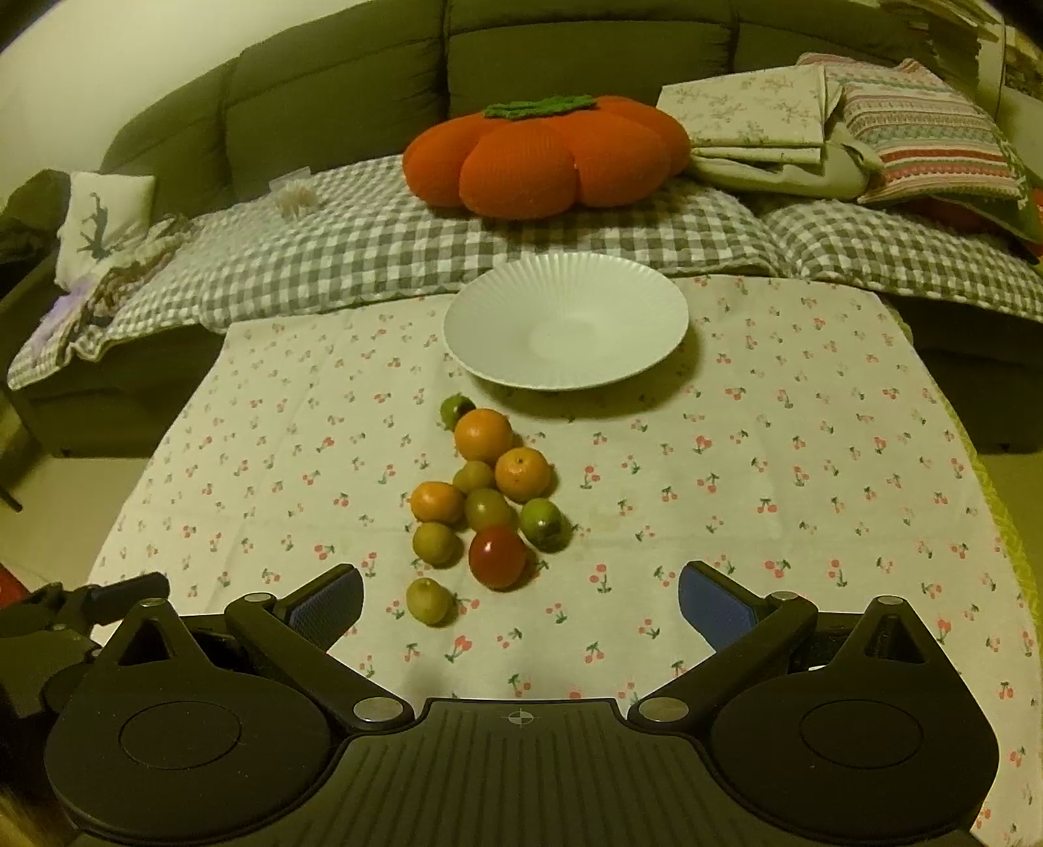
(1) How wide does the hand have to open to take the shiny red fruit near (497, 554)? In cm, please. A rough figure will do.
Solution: 3 centimeters
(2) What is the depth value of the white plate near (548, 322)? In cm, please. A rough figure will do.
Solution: 45 centimeters
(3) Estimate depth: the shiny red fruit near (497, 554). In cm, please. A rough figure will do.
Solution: 27 centimeters
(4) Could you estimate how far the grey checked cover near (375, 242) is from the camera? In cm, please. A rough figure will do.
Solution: 52 centimeters
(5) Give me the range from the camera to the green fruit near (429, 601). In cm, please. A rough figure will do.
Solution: 27 centimeters
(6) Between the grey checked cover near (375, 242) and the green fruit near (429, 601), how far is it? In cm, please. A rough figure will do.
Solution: 43 centimeters
